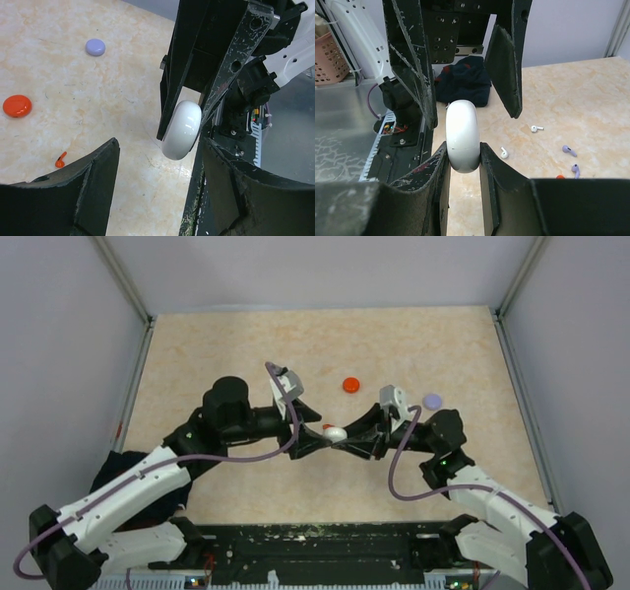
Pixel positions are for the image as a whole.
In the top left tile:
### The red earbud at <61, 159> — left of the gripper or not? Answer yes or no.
Yes.

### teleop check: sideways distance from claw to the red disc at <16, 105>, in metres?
It's 0.289 metres left.

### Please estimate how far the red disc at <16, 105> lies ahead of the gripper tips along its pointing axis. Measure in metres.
About 0.181 metres along the axis.

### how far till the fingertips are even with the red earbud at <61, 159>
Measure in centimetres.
Roughly 9.1 centimetres ahead of the tips.

